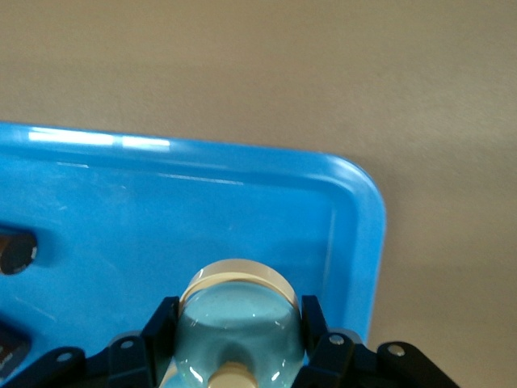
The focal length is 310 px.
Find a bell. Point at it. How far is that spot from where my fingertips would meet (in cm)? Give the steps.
Where the fingertips would meet: at (239, 309), depth ~ 16.4 cm
Bell: at (238, 324), depth ~ 11.8 cm
Forward = object depth - fingertip depth = 11.8 - 16.4 = -4.6 cm
Right of the fingertips ~ 0.3 cm
Down from the fingertips ~ -1.1 cm
Distance = sqrt(forward**2 + right**2 + down**2) = sqrt((-4.6)**2 + 0.3**2 + (-1.1)**2) = 4.7 cm
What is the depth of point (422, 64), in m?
0.179
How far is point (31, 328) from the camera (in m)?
0.237
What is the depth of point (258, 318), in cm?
12.0
